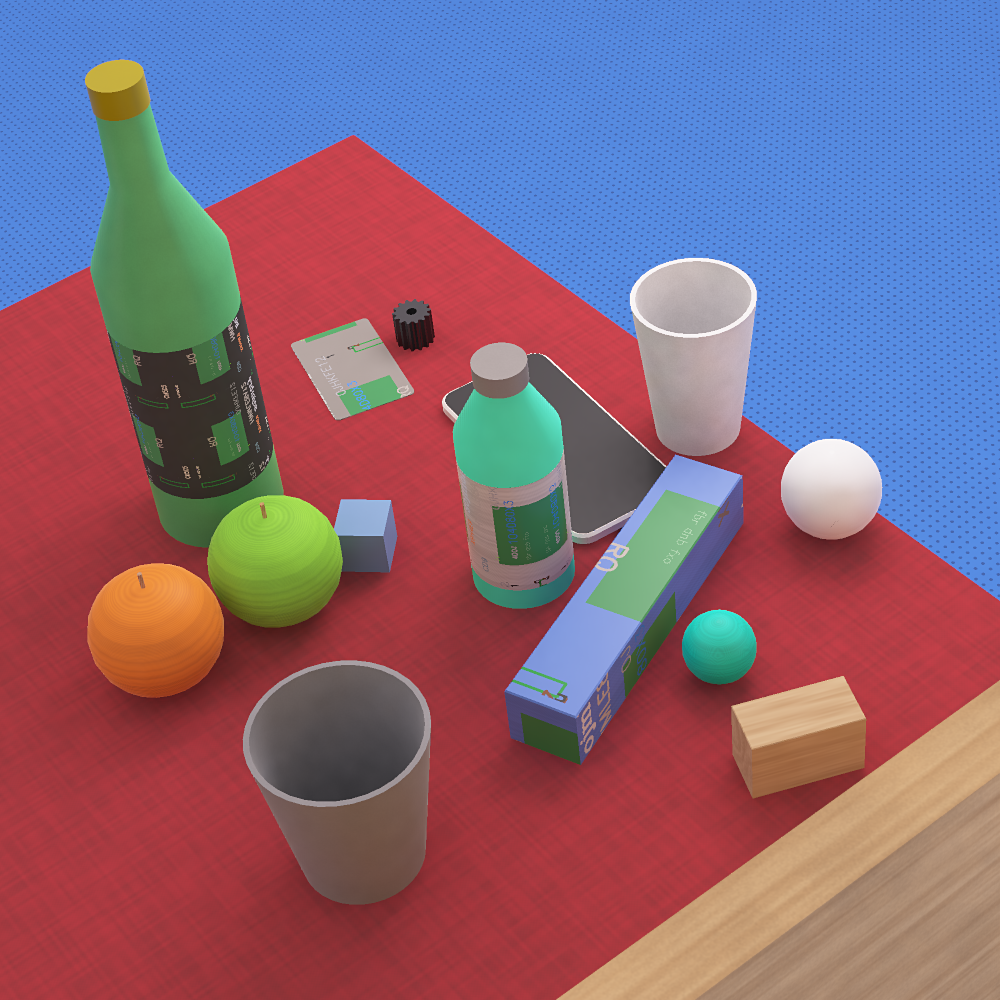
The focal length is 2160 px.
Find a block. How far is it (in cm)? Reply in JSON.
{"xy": [366, 535], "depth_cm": 122.8}
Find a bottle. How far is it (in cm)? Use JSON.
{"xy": [175, 324], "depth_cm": 116.0}
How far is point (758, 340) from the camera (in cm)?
233.8
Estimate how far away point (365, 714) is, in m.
1.085
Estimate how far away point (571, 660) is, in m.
1.133
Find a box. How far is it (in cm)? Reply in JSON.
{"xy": [624, 610], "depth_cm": 115.5}
